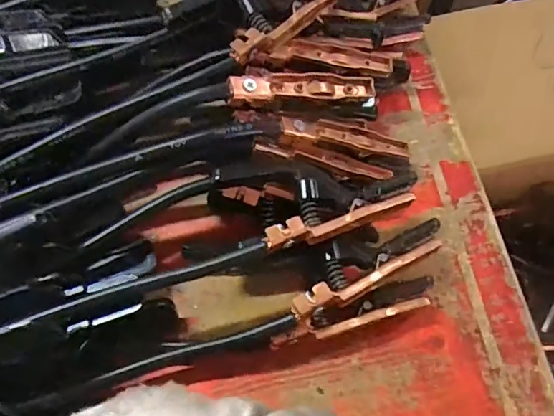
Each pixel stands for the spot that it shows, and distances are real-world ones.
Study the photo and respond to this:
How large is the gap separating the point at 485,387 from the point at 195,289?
0.594 ft

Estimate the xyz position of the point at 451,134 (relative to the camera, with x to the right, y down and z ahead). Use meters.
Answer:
(0.127, -0.053, 0.357)

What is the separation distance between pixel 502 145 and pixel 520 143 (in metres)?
0.021

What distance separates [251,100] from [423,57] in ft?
0.566

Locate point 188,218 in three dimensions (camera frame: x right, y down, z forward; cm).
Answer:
(-6.0, 0.7, 33.3)

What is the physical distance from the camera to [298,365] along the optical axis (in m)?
0.291

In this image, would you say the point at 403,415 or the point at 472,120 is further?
the point at 472,120

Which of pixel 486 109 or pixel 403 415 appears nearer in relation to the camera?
pixel 403 415

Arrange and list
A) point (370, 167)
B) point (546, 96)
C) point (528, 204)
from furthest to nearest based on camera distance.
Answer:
point (528, 204) → point (546, 96) → point (370, 167)

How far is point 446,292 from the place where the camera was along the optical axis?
30.6 cm

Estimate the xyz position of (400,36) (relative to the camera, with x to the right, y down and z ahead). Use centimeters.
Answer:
(9.3, -13.0, 37.3)

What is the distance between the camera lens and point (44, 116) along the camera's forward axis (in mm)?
304

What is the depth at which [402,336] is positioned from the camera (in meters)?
0.297

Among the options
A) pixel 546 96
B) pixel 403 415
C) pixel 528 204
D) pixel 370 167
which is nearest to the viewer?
pixel 403 415

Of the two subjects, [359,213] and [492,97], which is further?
[492,97]

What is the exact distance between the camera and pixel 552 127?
480mm

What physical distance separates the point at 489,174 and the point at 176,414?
1.277 feet

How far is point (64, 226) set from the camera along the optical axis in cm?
27.9

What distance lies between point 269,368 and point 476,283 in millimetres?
140

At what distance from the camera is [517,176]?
0.494 m

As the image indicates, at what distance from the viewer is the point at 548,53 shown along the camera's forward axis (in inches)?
18.56

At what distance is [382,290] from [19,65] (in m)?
0.260

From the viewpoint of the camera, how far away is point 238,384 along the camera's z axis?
28.6 centimetres
